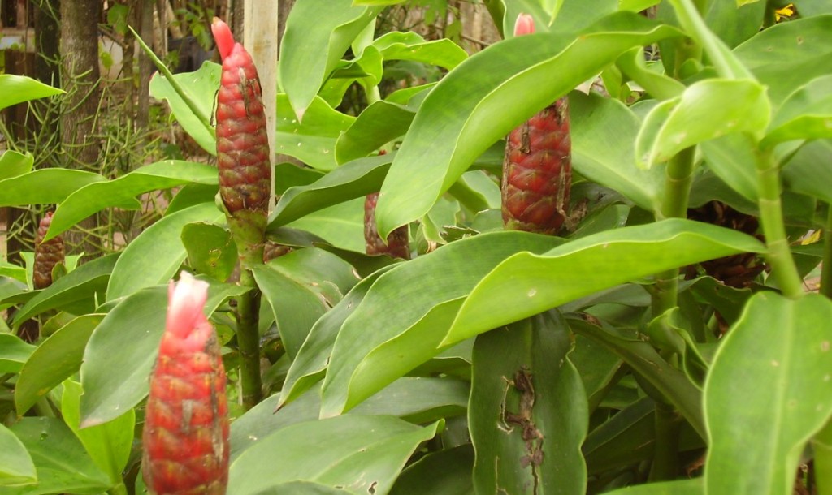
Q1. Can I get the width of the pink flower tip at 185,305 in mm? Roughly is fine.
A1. 18 mm

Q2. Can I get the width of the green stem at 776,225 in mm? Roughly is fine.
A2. 11 mm

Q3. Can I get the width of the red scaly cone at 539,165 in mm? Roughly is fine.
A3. 40 mm

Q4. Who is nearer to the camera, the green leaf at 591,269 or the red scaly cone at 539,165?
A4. the green leaf

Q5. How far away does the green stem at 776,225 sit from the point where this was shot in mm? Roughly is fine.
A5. 691 mm

